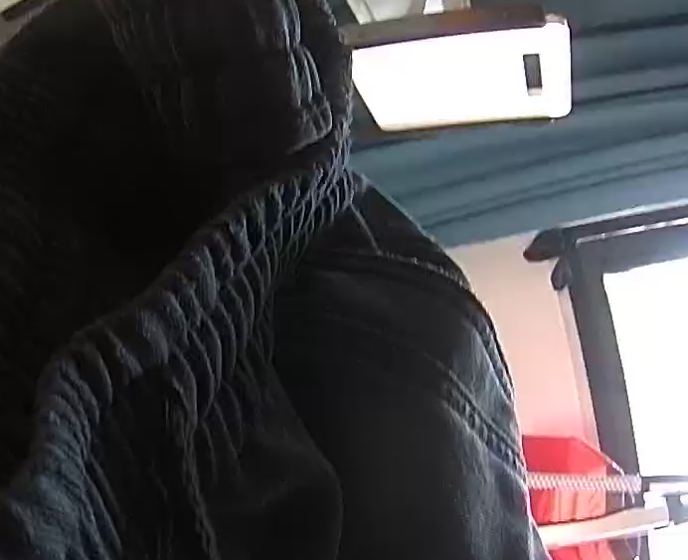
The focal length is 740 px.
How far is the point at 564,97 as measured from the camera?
4.152 feet

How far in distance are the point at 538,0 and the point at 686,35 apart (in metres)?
0.381

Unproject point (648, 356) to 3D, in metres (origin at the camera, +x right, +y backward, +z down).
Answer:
(0.764, -1.747, 0.150)

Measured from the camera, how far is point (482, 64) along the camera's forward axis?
1168mm

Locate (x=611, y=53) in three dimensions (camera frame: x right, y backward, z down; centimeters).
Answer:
(67.1, -171.2, -58.8)

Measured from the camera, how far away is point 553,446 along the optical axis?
4.688 ft

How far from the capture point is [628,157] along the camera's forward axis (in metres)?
1.630

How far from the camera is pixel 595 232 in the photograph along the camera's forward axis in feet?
5.893

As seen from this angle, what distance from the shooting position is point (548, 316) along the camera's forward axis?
5.572ft

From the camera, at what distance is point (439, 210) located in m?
1.693

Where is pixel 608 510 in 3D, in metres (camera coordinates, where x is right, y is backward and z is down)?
(0.507, -1.282, 0.397)

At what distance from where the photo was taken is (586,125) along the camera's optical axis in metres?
1.660

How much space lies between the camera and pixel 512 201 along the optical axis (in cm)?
167.7

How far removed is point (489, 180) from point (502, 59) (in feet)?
1.819

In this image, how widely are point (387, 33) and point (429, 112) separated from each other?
270 millimetres
